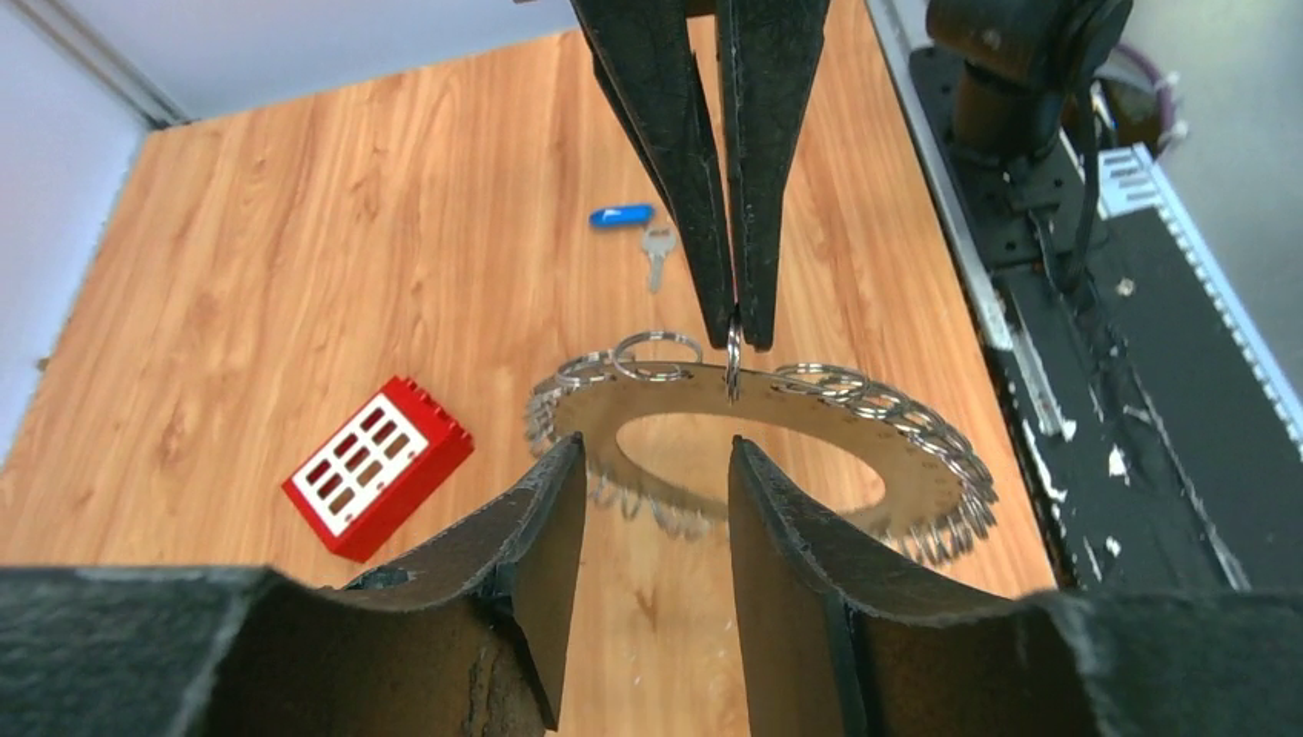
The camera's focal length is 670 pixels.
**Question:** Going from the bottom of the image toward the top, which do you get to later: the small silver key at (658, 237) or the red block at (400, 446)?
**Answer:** the small silver key

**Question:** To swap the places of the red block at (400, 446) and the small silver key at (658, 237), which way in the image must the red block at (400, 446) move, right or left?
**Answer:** right

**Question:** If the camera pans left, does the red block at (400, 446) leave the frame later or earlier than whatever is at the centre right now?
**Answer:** later

